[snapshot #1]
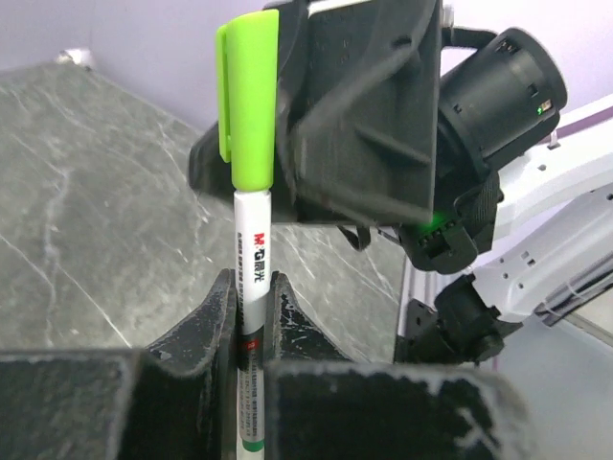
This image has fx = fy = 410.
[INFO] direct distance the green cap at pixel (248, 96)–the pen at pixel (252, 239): 3.6 centimeters
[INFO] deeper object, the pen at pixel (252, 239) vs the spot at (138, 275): the spot at (138, 275)
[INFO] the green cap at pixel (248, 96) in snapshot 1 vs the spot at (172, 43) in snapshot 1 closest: the green cap at pixel (248, 96) in snapshot 1
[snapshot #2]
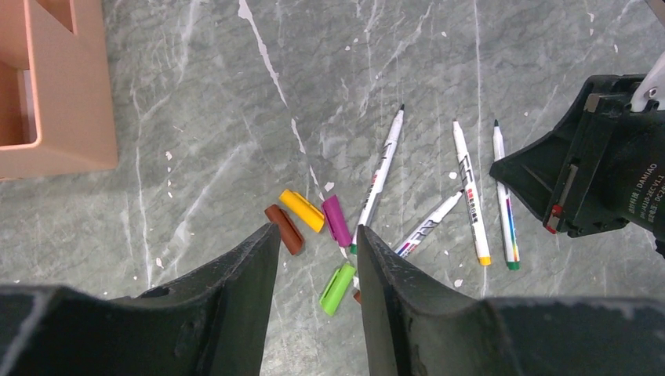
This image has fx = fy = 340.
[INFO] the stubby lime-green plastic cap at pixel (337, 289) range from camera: 27.0 centimeters
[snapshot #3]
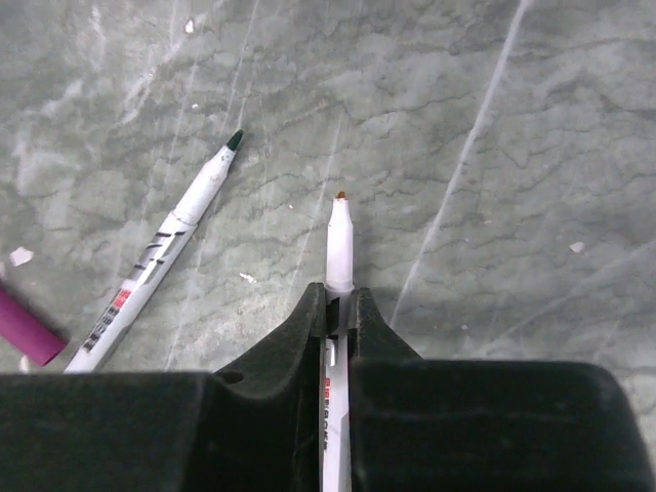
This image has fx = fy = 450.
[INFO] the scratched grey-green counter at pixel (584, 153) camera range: 14.0 centimeters
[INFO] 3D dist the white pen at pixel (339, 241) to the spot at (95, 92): 9.7 centimeters
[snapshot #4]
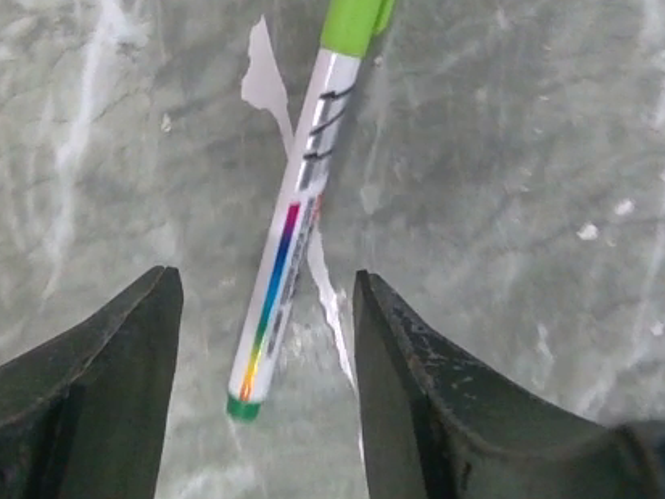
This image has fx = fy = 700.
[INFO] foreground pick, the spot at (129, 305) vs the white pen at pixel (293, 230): the spot at (129, 305)
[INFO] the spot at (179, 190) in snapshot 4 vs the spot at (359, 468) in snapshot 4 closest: the spot at (179, 190) in snapshot 4
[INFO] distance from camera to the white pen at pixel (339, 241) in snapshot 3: 14.7 centimeters
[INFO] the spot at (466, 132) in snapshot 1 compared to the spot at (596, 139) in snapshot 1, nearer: the spot at (466, 132) in snapshot 1
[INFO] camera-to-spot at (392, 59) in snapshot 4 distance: 16.6 centimeters
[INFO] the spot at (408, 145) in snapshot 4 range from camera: 17.3 centimeters
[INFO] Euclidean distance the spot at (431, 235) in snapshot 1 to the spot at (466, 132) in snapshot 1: 7.6 centimeters
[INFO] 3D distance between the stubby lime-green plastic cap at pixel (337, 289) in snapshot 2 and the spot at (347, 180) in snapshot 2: 9.0 centimeters
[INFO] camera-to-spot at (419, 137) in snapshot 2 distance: 30.0 centimeters
